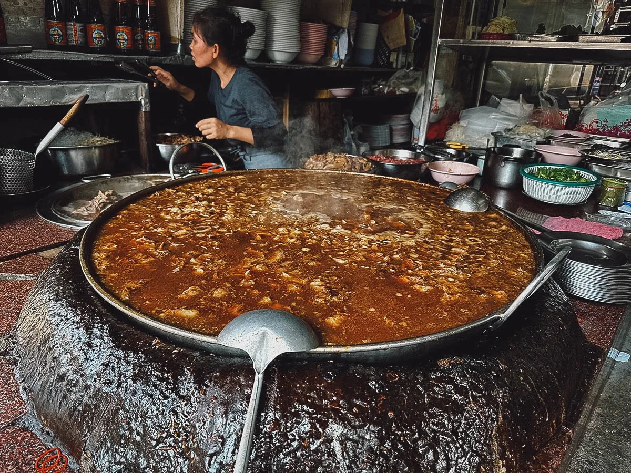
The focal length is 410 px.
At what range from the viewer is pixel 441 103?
5.30 meters

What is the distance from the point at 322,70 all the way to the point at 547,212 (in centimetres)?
296

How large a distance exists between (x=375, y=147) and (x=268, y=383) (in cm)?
521

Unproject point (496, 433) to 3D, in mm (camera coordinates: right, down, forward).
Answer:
(474, 518, 1088)

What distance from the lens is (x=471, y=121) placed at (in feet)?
16.8

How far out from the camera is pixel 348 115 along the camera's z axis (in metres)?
5.48

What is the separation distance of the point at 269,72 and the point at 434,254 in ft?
12.5

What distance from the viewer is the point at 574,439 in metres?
1.31

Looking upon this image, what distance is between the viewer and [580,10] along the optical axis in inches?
213

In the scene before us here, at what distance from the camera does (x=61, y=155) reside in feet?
9.48

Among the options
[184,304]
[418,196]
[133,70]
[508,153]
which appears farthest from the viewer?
[508,153]

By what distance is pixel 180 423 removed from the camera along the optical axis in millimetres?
1014

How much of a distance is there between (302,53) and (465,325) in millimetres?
4394

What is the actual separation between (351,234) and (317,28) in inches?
145

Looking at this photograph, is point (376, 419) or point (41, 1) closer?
point (376, 419)

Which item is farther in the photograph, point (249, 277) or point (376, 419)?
point (249, 277)

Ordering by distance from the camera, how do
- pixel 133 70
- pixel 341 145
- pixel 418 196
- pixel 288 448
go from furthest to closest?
pixel 341 145, pixel 133 70, pixel 418 196, pixel 288 448

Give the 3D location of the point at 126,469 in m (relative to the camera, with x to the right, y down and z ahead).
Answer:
(-0.47, 0.58, 1.03)

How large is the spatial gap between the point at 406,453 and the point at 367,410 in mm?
138

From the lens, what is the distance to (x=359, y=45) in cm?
548

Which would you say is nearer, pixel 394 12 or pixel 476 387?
pixel 476 387

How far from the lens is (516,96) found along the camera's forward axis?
5.91m

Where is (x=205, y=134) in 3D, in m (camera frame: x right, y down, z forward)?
(-0.85, -0.79, 3.21)
